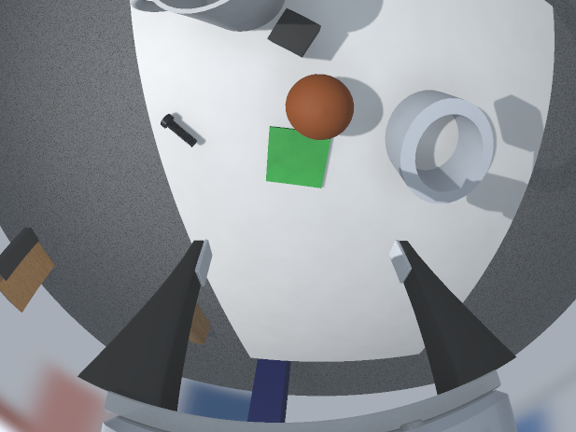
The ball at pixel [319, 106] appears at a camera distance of 0.155 metres.
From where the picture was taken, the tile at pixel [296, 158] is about 0.235 metres away.
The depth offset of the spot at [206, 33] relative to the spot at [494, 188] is -0.062 metres.
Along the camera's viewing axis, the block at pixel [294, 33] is 0.143 metres out.
